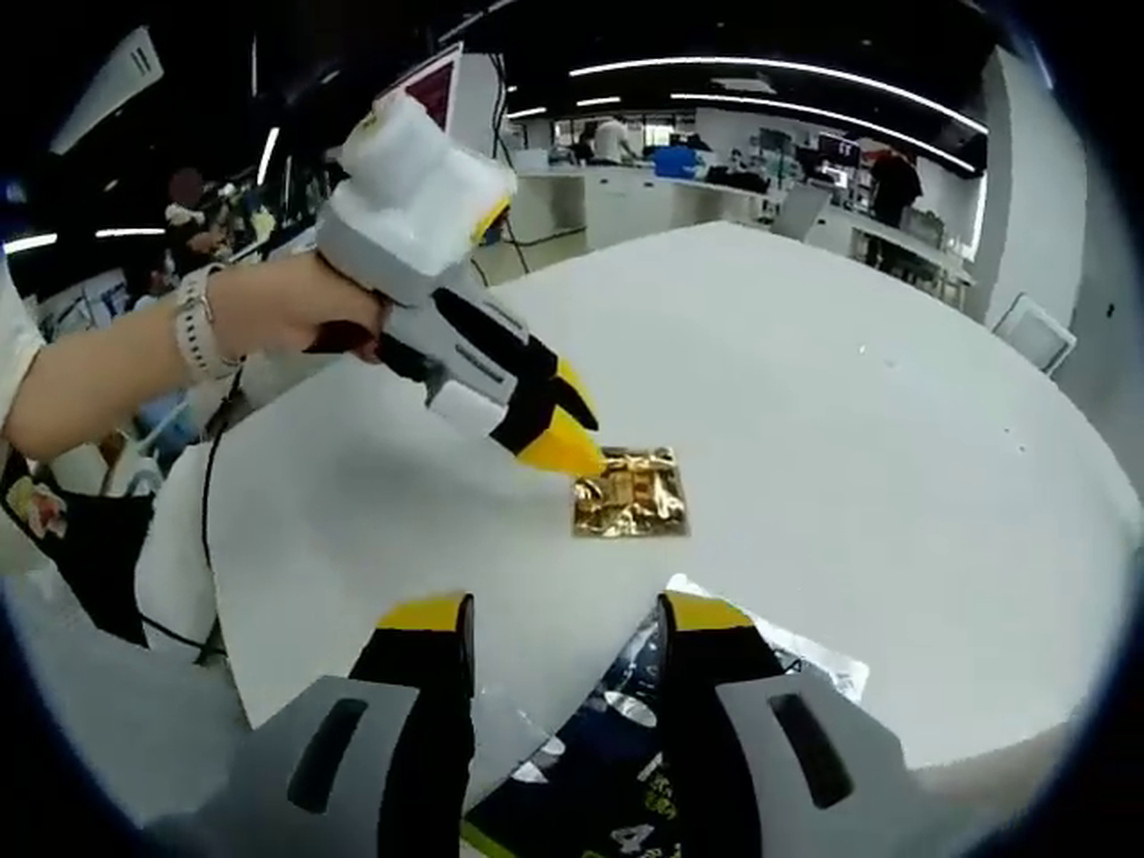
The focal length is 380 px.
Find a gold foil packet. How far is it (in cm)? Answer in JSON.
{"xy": [633, 499], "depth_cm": 20.9}
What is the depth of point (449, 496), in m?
0.219
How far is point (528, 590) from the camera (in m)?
0.171
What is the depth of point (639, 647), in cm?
14.3
